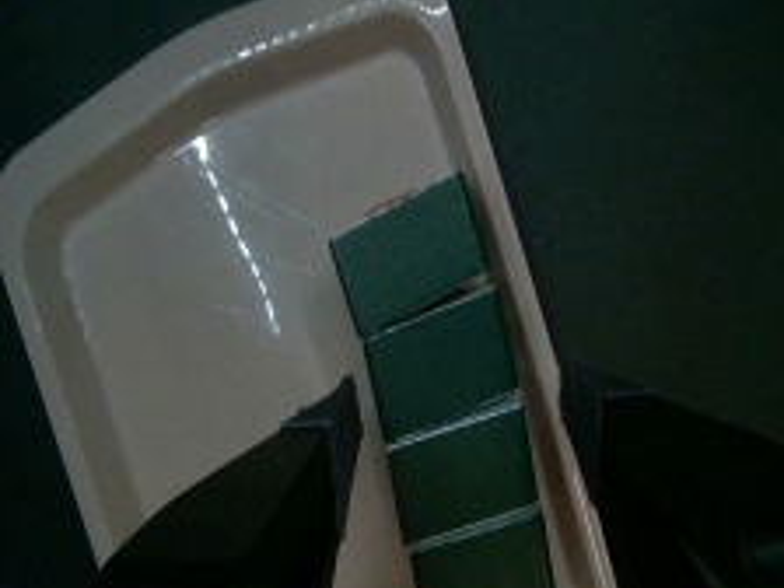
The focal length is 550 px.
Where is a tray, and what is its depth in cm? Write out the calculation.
Pixel: (173, 281)
Edges: (73, 487), (548, 342)
Size in pixels = sqrt((548 - 73)^2 + (487 - 342)^2) = 497 px
Actual size: about 15.2 cm
Distance = focal length * actual size / size in pixels = 550 * 15.2 / 497 = 16.8 cm
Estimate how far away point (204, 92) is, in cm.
17.4
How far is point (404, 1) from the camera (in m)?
0.170
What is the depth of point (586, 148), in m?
0.179
